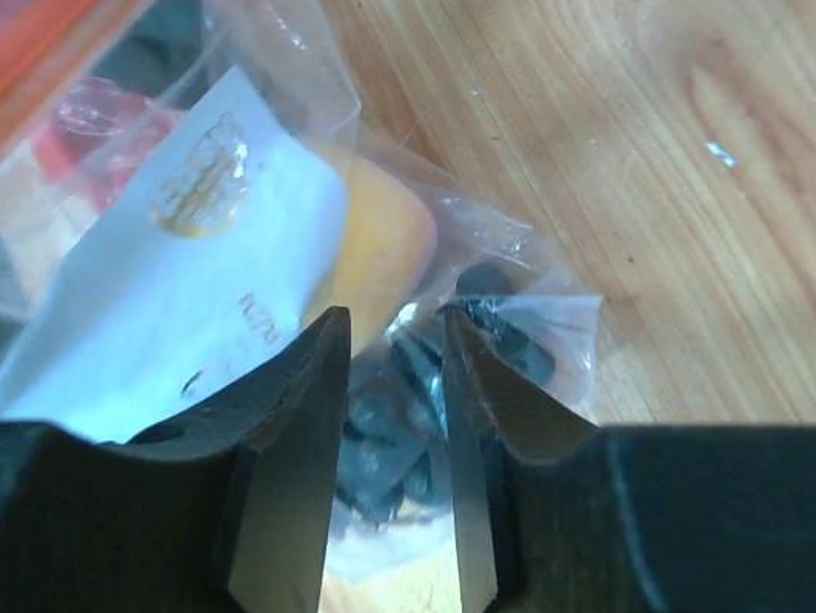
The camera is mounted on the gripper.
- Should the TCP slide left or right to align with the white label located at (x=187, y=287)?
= left
